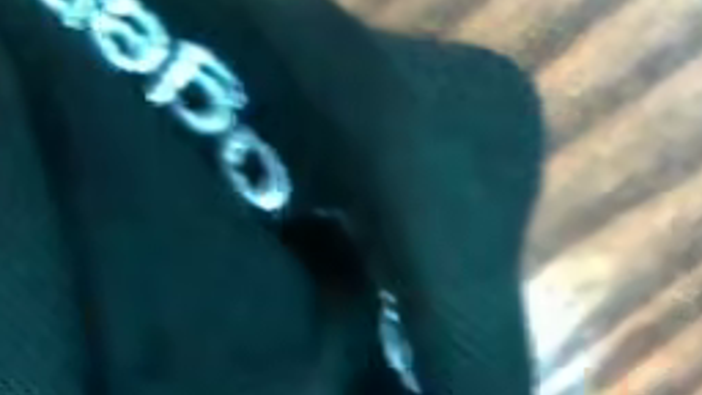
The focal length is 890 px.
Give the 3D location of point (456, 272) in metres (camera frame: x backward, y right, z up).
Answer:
(-0.086, 0.009, -0.007)

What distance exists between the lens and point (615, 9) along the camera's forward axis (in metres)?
0.079

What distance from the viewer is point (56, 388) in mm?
89

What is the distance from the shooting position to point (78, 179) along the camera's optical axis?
0.276ft

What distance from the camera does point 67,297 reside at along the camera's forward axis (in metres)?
0.087

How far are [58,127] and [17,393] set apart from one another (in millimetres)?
29

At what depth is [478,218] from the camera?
87 millimetres

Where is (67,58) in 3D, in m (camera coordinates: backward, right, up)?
(-0.080, -0.027, 0.013)

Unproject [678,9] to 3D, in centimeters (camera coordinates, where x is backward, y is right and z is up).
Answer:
(-8.0, 2.7, 1.6)

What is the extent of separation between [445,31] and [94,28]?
3.2cm

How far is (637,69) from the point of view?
8.2 cm

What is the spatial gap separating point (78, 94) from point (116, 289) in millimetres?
20

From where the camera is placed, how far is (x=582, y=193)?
0.288 ft

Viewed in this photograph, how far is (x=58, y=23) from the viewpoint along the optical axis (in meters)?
0.079

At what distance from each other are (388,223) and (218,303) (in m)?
0.019

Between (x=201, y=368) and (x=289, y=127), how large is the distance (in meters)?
0.028

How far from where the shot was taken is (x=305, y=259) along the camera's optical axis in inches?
3.43
